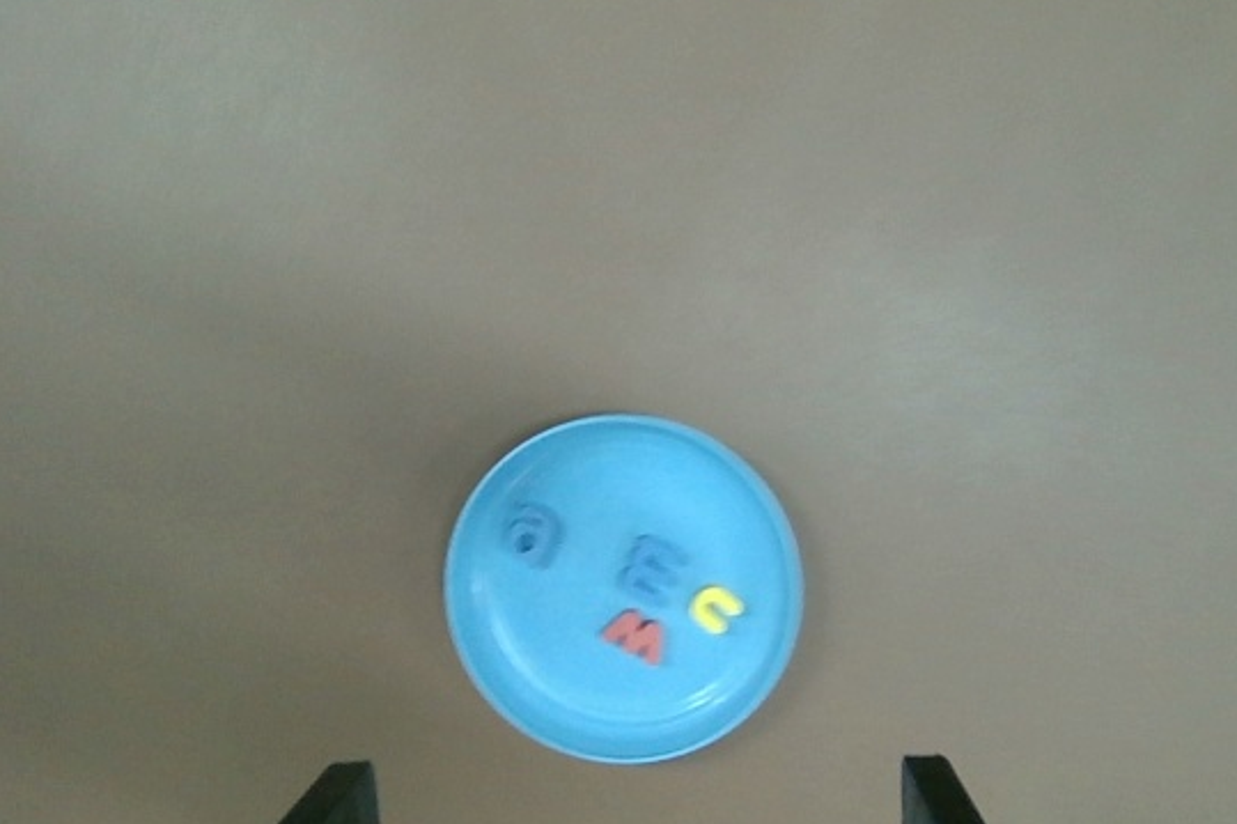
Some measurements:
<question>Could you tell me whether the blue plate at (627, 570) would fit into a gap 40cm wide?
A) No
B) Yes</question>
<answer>B</answer>
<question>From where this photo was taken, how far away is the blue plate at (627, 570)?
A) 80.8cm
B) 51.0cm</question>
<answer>B</answer>
